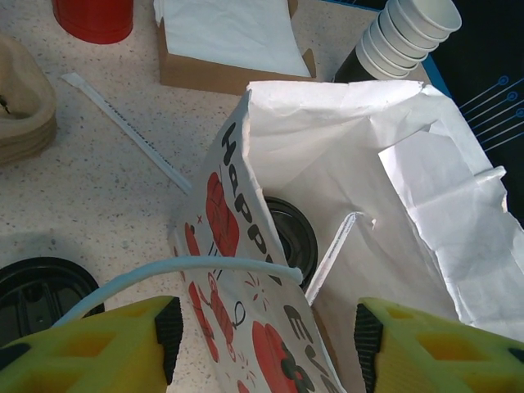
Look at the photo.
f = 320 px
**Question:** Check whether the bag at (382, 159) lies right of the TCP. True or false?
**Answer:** True.

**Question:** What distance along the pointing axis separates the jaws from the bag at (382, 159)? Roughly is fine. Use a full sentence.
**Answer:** The approach depth from the fingertips to the bag at (382, 159) is about 0.13 m.

